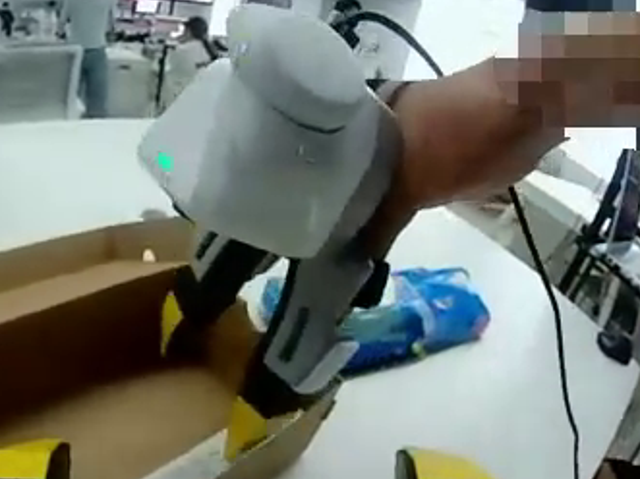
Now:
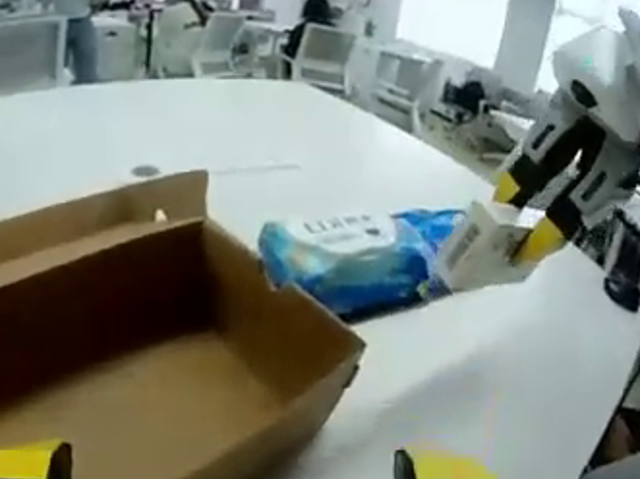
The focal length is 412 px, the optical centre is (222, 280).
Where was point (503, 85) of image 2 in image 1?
hidden
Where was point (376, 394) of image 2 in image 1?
[368, 442]
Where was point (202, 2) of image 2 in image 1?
[214, 41]
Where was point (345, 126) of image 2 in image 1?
hidden
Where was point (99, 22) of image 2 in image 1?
[113, 54]
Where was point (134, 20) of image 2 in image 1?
[147, 54]
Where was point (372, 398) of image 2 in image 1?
[358, 450]
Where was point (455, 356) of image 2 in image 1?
[443, 410]
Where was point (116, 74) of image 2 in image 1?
[126, 108]
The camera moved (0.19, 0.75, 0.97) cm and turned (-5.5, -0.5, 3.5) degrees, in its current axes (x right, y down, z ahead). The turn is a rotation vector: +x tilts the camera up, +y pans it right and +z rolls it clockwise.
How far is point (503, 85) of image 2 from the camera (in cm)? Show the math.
In image 1: hidden, so can't triangulate
Estimated depth ≈ 363.3 cm
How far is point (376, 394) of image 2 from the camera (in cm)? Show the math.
In image 1: (368, 442)
Lens distortion: too large to triangulate
Estimated depth ≈ 30.1 cm
